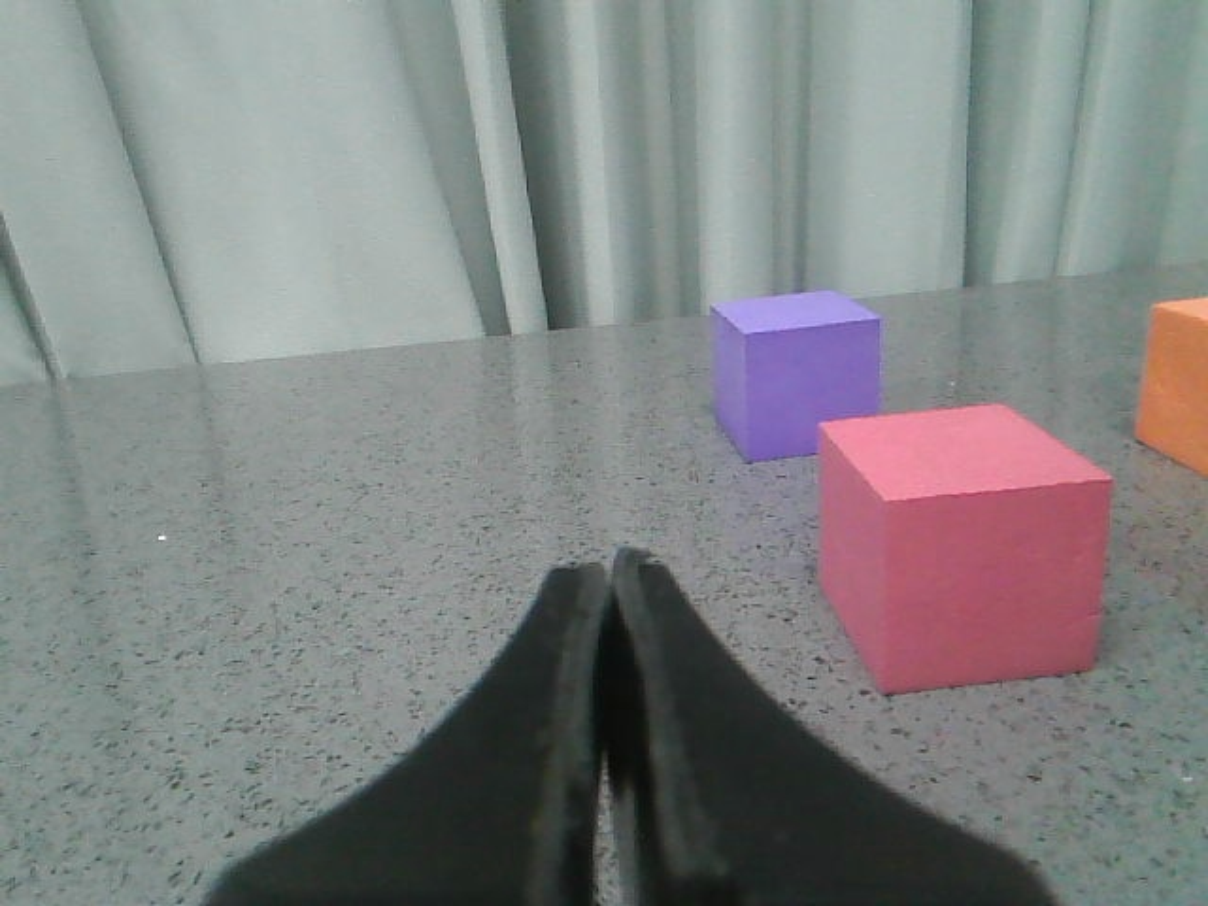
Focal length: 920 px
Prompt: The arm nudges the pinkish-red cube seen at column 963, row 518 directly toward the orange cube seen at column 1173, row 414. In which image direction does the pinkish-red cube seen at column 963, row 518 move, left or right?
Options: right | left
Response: right

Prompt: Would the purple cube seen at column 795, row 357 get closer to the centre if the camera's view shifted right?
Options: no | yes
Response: yes

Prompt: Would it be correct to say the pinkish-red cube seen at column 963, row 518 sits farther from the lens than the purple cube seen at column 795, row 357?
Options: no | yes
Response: no

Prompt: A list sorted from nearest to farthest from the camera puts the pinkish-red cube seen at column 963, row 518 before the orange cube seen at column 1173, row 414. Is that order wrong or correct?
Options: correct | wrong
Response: correct

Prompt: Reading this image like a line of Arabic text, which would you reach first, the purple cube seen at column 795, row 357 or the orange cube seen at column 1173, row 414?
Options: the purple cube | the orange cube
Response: the orange cube

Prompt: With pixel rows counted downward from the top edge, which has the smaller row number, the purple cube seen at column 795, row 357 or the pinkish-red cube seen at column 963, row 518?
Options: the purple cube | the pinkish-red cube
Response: the purple cube

